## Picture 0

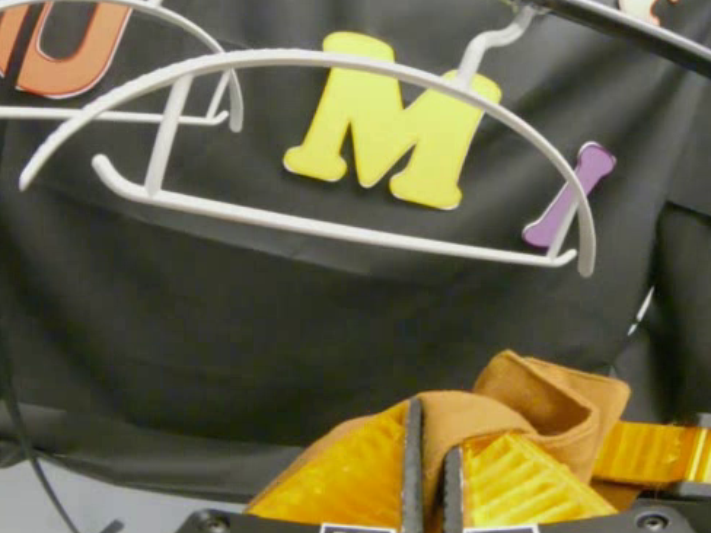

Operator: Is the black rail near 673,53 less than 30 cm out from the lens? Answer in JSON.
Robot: {"result": true}
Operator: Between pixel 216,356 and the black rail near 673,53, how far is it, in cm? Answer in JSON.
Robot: {"result_cm": 89.1}
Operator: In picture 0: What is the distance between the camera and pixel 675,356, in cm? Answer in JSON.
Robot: {"result_cm": 96.8}
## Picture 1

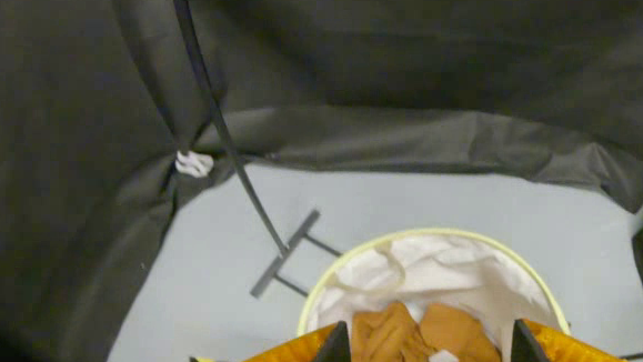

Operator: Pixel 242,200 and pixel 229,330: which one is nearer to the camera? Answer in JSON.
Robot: {"result": "pixel 229,330"}
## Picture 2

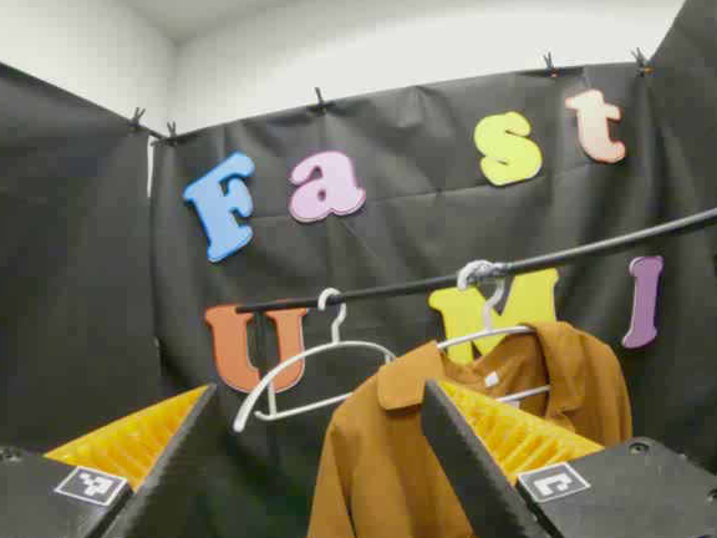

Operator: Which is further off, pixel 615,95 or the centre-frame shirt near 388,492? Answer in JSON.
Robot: {"result": "pixel 615,95"}
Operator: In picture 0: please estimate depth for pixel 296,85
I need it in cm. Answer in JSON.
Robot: {"result_cm": 69.1}
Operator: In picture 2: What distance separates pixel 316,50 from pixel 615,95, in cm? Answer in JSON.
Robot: {"result_cm": 155.3}
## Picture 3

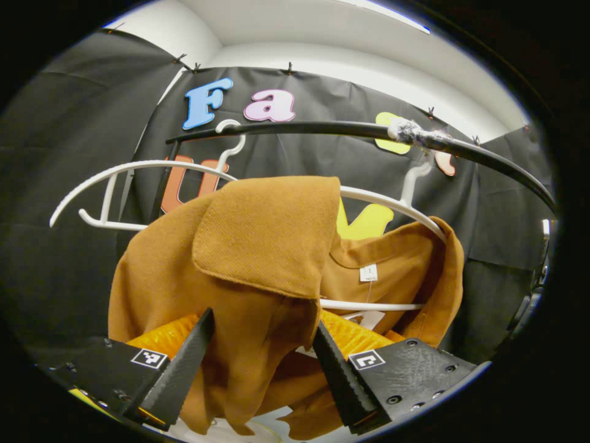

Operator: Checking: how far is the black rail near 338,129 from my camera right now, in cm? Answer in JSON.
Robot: {"result_cm": 16.3}
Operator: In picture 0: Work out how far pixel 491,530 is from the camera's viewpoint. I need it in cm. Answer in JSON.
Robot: {"result_cm": 7.5}
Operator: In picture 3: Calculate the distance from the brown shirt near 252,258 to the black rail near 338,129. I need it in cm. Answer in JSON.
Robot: {"result_cm": 15.5}
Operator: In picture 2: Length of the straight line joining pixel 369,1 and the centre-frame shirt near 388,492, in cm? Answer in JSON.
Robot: {"result_cm": 242.9}
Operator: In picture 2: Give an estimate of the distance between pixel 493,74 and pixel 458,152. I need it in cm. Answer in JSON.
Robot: {"result_cm": 36.6}
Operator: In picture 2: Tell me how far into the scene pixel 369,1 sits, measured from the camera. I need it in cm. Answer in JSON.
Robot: {"result_cm": 178.3}
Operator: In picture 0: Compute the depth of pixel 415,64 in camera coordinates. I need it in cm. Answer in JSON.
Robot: {"result_cm": 71.3}
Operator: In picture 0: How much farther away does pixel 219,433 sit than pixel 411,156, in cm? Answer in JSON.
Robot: {"result_cm": 21.7}
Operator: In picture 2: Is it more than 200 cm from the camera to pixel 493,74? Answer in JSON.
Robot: {"result": false}
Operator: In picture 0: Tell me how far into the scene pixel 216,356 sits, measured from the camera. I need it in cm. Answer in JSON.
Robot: {"result_cm": 87.9}
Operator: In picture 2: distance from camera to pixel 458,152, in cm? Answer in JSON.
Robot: {"result_cm": 103.4}
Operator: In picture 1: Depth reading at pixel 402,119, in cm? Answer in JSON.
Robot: {"result_cm": 92.2}
